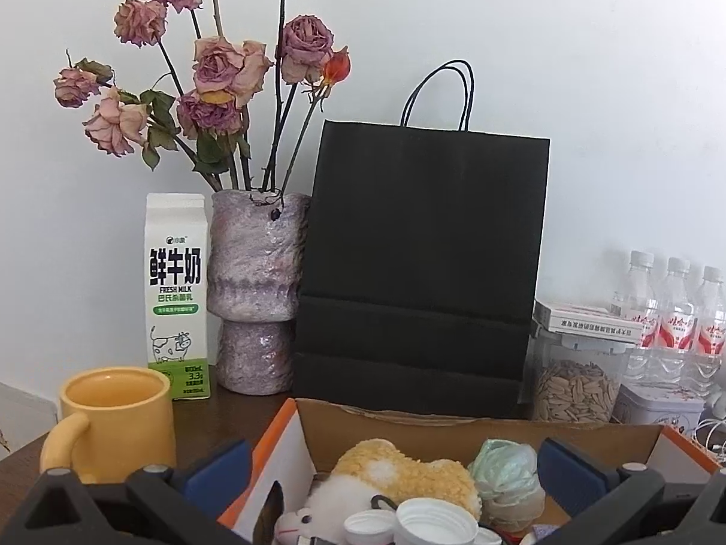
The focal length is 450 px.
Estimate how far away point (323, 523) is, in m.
0.230
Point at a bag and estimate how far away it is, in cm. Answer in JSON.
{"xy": [420, 264], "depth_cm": 47.2}
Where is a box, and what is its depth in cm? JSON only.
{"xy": [639, 405], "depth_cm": 45.9}
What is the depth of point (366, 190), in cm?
46.6
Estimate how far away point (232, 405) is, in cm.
48.7
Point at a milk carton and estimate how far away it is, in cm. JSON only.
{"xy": [177, 226], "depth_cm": 43.1}
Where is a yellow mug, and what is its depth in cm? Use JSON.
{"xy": [114, 429], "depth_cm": 26.5}
